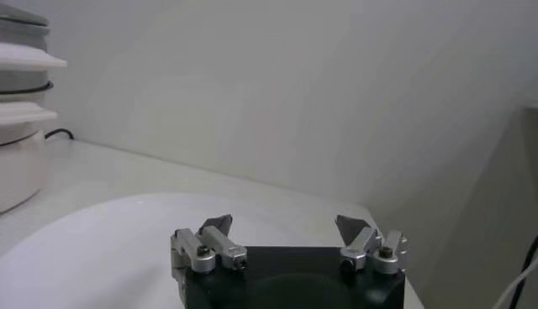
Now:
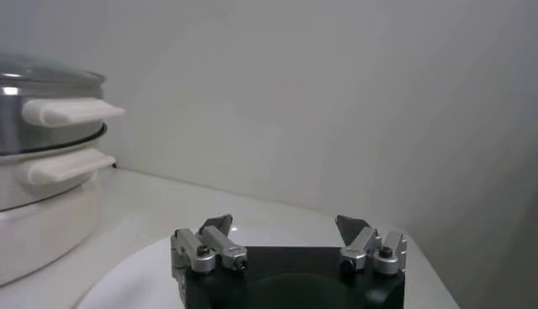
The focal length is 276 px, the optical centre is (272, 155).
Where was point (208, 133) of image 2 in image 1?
[170, 105]
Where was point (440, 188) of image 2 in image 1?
[396, 167]
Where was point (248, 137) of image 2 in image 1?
[211, 110]
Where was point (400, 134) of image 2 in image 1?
[360, 113]
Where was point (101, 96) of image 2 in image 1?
[44, 48]
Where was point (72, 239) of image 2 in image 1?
[7, 199]
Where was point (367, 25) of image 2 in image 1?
[331, 1]
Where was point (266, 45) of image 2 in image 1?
[230, 16]
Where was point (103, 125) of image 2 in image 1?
[49, 82]
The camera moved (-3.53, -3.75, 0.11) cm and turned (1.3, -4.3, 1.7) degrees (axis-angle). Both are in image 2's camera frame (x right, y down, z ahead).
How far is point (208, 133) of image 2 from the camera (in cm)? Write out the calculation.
Match in image 1: (170, 105)
Lens distortion: small
Without the rotation = (170, 105) rotated by (-1.3, 4.3, -1.7) degrees = (192, 115)
Shift in y = 115 - 133 = -18 px
Pixels from centre = 115 - 155 = -40 px
Depth = (focal length * move down - pixels from centre * move ahead) / shift = (276 * (-3.75) - (-40) * 0.11) / (-18) = (-1035 - (-4.4)) / (-18) = -1030.6 / (-18) = 57.3 cm
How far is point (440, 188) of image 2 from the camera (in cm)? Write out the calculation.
Match in image 1: (396, 167)
Lens distortion: small
Without the rotation = (396, 167) rotated by (-1.3, 4.3, -1.7) degrees = (422, 170)
Shift in x = 422 - 440 = -18 px
Pixels from centre = 422 - 272 = 150 px
Depth = (focal length * move right - pixels from centre * move ahead) / shift = (276 * (-3.53) - 150 * 0.11) / (-18) = (-974.28 - 16.5) / (-18) = -990.78 / (-18) = 55.0 cm
